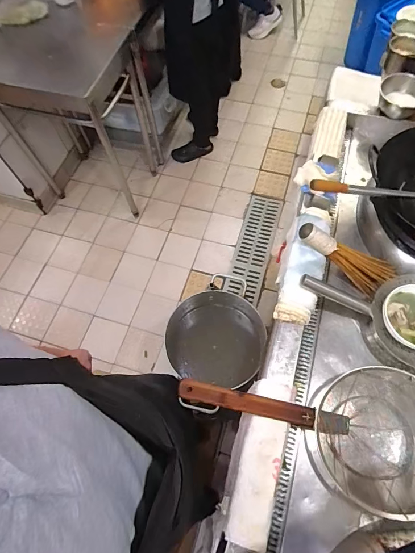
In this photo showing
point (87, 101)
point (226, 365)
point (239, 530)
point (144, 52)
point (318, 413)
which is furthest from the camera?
point (144, 52)

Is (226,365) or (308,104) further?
(308,104)

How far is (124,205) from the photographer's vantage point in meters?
1.988

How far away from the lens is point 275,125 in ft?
7.305

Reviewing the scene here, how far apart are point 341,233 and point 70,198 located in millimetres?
1632

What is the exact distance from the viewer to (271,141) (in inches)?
85.27

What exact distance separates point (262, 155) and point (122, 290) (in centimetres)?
123.2

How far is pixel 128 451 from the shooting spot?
0.377 metres

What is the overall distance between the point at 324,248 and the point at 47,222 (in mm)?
1685

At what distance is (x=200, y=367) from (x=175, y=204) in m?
1.185

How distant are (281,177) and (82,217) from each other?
1242 mm

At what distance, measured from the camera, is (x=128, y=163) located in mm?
2138

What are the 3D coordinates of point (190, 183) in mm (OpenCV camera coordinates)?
(-107, -572, 2015)

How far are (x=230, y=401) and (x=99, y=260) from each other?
137.2 cm

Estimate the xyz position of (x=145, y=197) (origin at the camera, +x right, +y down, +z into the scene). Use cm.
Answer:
(-38.1, -48.5, 200.2)

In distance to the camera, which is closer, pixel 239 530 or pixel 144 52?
pixel 239 530

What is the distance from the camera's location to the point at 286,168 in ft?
6.709

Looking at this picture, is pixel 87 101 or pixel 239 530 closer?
pixel 239 530

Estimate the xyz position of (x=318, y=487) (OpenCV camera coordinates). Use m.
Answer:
(0.252, 0.480, 0.744)

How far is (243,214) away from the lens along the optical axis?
1939 millimetres

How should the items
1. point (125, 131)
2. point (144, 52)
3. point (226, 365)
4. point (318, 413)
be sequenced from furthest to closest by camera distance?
point (125, 131) > point (144, 52) > point (226, 365) > point (318, 413)

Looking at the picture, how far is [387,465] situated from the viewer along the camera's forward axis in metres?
0.745

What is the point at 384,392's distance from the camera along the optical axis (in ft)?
2.626
